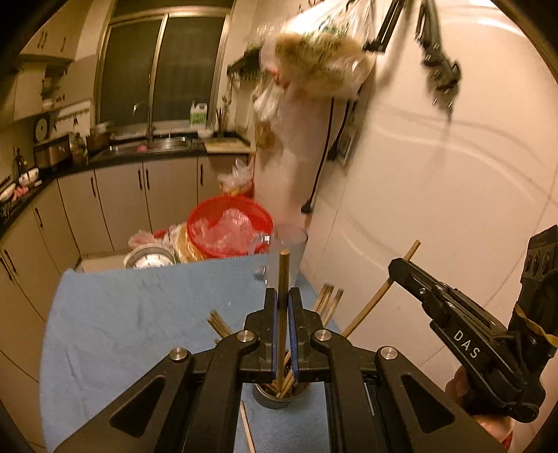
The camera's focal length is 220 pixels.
Prompt: Are the camera and pixel column 315, row 167 separated by more than 1000 mm? Answer in JSON.
Response: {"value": false}

Prompt: how far apart pixel column 354, row 289 and the blue desk near column 139, row 296
In mm, please. Answer in JSON.
Response: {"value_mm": 545}

Prompt: How far do you reckon pixel column 368, row 131 is from the chopstick near column 283, row 275 in mm? Answer in JSON.
Response: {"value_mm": 471}

Prompt: Along the viewing direction, how far away is the blue desk near column 139, row 296 in mm? Answer in JSON.
Response: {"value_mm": 403}

Prompt: What's the z-distance of the chopstick near column 283, row 275 from the camera in mm? Answer in JSON.
Response: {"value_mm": 113}

Prompt: distance pixel column 367, row 94 and pixel column 326, row 233
In mm, please. Answer in JSON.
Response: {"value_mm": 423}

Prompt: Along the viewing direction, how far away is pixel column 352, row 362 in mm? Answer in JSON.
Response: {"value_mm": 63}

